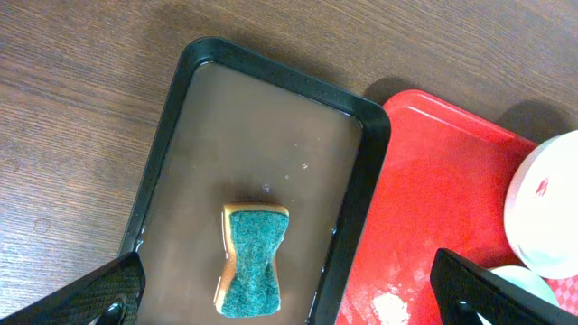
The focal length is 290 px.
Q: Compute the depth of point (197, 230) in camera coordinates. Answer in centimetres. No need to be exact. Say it as you would aloud.
A: twenty-six centimetres
Q: Need depth of the sponge at (255, 260) from the camera. Answer in centimetres. No need to be exact. Say it as you would aloud.
A: twenty-four centimetres
Q: how far away is point (99, 31) from the camera in this shot
Answer in centimetres. No need to be exact. Say it as you would aloud.
A: twenty-three centimetres
Q: For this image, determine the depth of point (372, 137). Answer in centimetres. No need to be exact. Say it as you would aloud.
A: twenty-eight centimetres
Q: What's the depth to point (270, 17), in centimetres? No need to be exact. Say it as you would aloud.
A: twenty-seven centimetres
Q: Please report the distance between the lens and point (195, 156). Answer in centimetres. No need to be exact. Say it as you would aloud.
A: twenty-five centimetres
